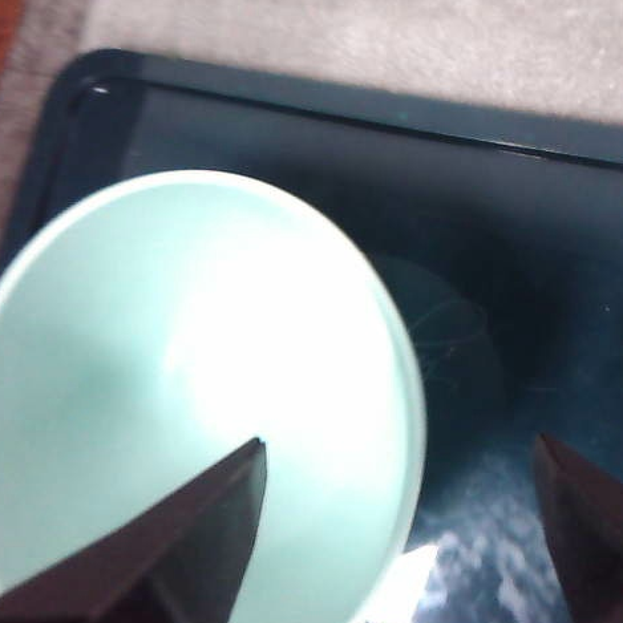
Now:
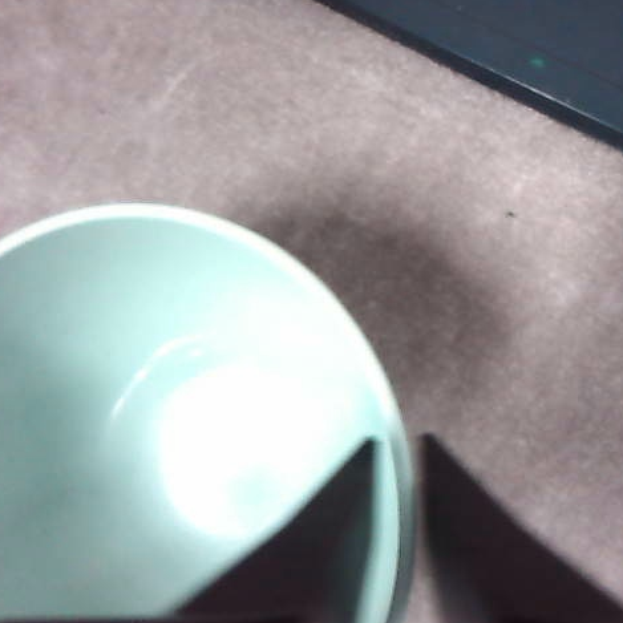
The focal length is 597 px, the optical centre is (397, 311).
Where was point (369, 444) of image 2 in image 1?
on the gripper
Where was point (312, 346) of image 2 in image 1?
out of view
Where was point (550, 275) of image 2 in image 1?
out of view
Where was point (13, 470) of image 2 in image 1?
out of view
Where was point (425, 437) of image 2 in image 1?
on the gripper
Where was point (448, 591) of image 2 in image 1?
on the gripper
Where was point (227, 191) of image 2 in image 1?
out of view
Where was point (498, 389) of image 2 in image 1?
out of view
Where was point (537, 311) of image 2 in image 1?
out of view
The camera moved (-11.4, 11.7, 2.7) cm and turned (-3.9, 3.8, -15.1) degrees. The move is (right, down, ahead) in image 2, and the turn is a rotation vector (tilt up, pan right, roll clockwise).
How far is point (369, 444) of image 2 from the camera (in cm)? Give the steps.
Same point in image 1: it moves with the camera, so can't triangulate
Depth: about 11.5 cm
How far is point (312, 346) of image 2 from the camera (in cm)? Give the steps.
Same point in image 1: out of view, so can't triangulate
Depth: about 15.2 cm
